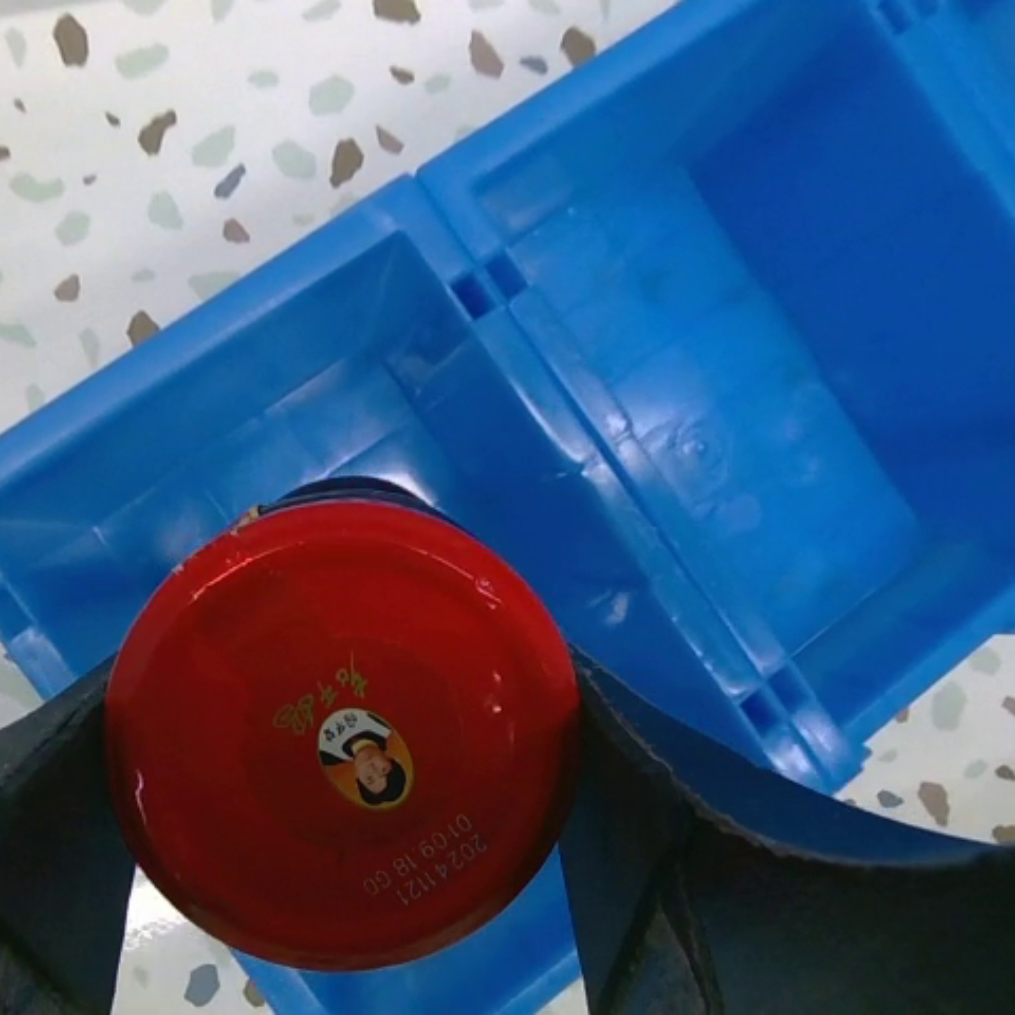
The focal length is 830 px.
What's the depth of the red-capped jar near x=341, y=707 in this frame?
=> 10.8 cm or so.
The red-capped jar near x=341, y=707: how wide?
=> About 6.3 cm, judging by the image.
